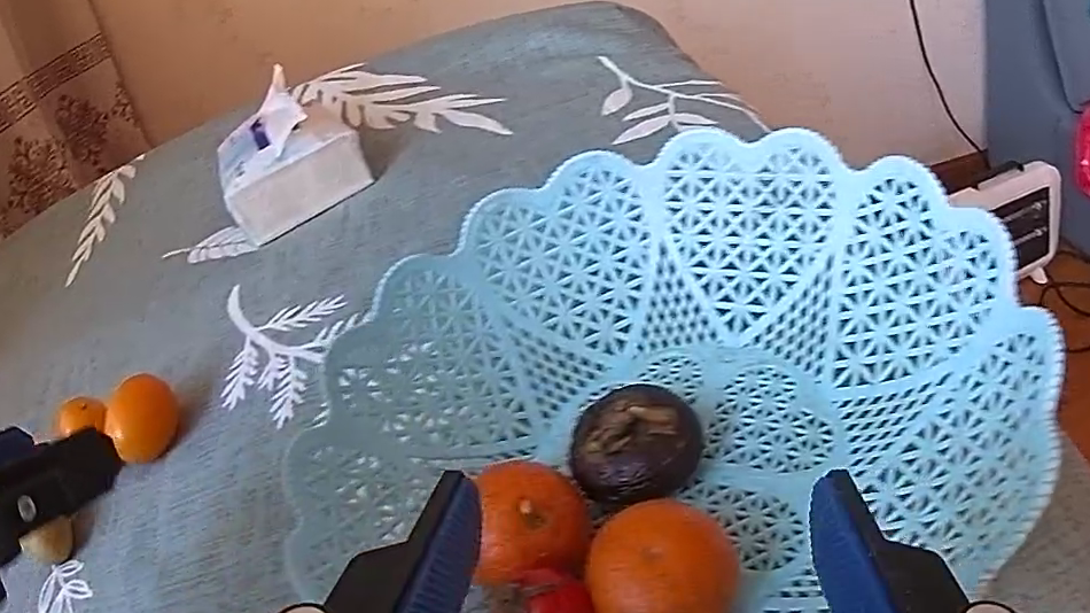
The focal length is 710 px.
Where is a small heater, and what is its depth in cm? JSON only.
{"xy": [1020, 191], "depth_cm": 119.1}
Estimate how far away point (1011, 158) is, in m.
1.425
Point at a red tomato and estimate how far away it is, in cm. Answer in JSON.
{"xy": [542, 611], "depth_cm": 15.7}
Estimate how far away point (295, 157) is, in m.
0.395
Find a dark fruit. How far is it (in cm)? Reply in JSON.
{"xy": [637, 445], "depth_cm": 19.8}
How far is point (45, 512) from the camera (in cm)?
12.5
